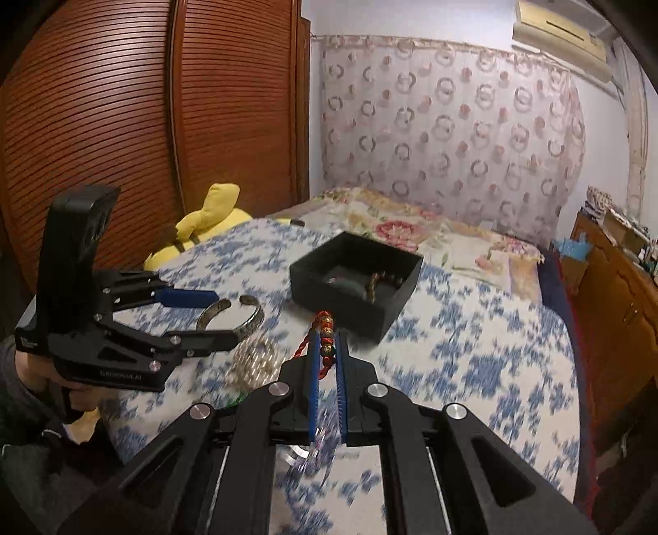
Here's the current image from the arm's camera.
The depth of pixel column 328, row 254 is 0.366 metres.
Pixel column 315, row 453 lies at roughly 0.174 metres from the camera.
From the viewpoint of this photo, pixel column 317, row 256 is 0.343 metres away.
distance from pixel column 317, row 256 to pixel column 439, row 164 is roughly 1.905 metres
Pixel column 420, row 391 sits 0.222 metres from the camera.
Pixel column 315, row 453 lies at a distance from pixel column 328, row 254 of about 0.264 metres.
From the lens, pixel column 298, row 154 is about 1.358 metres away.
